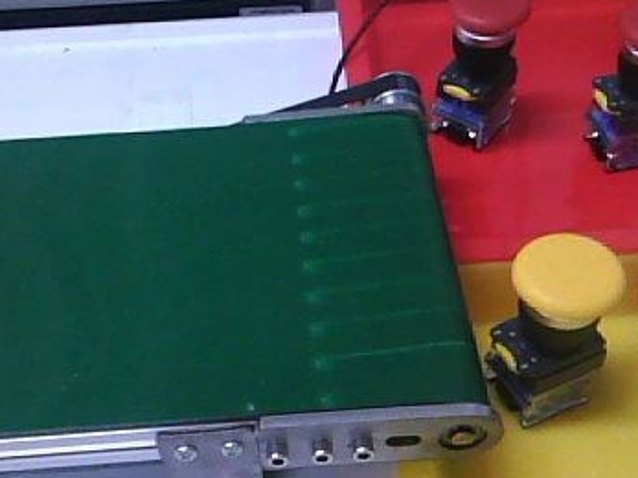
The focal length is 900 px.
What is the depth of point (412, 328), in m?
0.314
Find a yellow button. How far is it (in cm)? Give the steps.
Location: (569, 274)
Edge pixels: (533, 241), (604, 313)
Span in pixels = √((604 - 533)² + (313 - 241)²) = 101 px
Real span ≈ 3.6 cm
Depth = focal length × real span / span in pixels = 900 × 3.6 / 101 = 32.1 cm
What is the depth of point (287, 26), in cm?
55.1
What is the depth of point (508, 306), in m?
0.392
